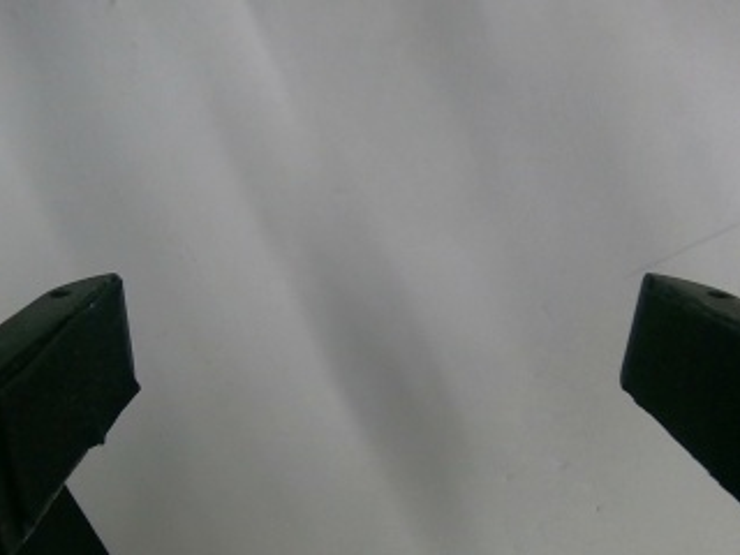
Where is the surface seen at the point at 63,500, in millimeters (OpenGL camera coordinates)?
(-114, -83, -178)

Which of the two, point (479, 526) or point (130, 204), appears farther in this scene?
point (479, 526)

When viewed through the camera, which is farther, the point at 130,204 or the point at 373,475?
the point at 373,475

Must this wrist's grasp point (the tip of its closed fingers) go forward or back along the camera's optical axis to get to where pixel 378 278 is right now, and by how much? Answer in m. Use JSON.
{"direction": "forward", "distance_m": 0.057}

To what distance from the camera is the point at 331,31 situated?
0.510 ft

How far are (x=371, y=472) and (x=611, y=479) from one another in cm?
8.7

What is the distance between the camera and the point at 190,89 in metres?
0.156

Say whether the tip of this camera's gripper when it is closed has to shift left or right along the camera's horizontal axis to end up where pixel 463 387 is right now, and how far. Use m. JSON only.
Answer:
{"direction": "right", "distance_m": 0.032}

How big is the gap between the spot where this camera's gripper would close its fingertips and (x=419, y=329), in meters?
0.064

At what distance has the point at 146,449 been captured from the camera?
17.6cm

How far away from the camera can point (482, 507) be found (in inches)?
7.35

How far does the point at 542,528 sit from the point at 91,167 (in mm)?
203

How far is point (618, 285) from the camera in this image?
17.5cm

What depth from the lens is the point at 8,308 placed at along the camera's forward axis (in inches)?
6.45

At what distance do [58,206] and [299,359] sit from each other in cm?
9.5

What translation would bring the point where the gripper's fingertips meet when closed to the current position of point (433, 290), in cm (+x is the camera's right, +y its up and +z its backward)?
(2.0, 0.2, -5.9)

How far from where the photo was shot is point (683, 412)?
0.274 feet

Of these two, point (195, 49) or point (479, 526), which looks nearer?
point (195, 49)

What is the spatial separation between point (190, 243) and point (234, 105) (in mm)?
47

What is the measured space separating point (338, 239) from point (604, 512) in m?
0.139

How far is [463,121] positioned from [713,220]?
0.089 metres

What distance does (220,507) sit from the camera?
18.1 centimetres

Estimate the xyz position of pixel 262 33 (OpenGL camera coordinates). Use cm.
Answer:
(-3.4, 7.6, -15.4)

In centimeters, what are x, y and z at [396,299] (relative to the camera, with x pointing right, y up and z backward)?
(0.9, -0.7, -17.2)

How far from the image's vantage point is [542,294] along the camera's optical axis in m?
0.174
